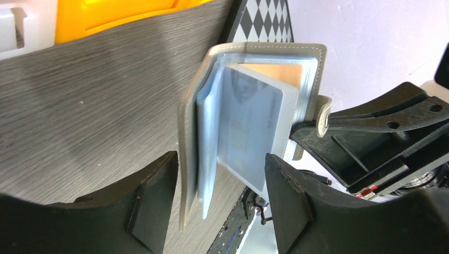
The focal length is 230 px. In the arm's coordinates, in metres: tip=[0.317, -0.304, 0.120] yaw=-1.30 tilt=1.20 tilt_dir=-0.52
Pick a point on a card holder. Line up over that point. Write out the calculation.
Card holder: pixel (287, 63)
Where the gripper would land: (114, 139)
Offset right in the image ~ 0.040 m
Offset up in the image ~ 0.061 m
Image right, in the arm's axes = (cos(yaw), sin(yaw)) = (cos(-1.30), sin(-1.30)) = (0.267, -0.964)
Image up, in the arm's axes = (-sin(yaw), cos(yaw)) = (0.964, 0.267)
Move = offset right * image right + offset up * image up = 0.040 * (0.267, -0.964) + 0.061 * (0.964, 0.267) = (0.069, -0.022) m
New position = tip + move = (0.317, -0.304) + (0.069, -0.022) = (0.386, -0.326) m
Length of the move = sqrt(0.069**2 + (-0.022)**2) = 0.072 m
Lined up before the move (within 0.02 m)? 0.072 >= 0.02, so no
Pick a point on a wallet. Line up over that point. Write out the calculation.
Wallet: pixel (251, 95)
Where the gripper would land: (114, 139)
Offset right in the image ~ 0.012 m
Offset up in the image ~ 0.039 m
Image right, in the arm's axes = (cos(yaw), sin(yaw)) = (cos(-1.30), sin(-1.30)) = (0.267, -0.964)
Image up, in the arm's axes = (-sin(yaw), cos(yaw)) = (0.964, 0.267)
Move = offset right * image right + offset up * image up = 0.012 * (0.267, -0.964) + 0.039 * (0.964, 0.267) = (0.041, -0.001) m
New position = tip + move = (0.317, -0.304) + (0.041, -0.001) = (0.358, -0.305) m
Length of the move = sqrt(0.041**2 + (-0.001)**2) = 0.041 m
Lined up before the move (within 0.02 m)? 0.041 >= 0.02, so no
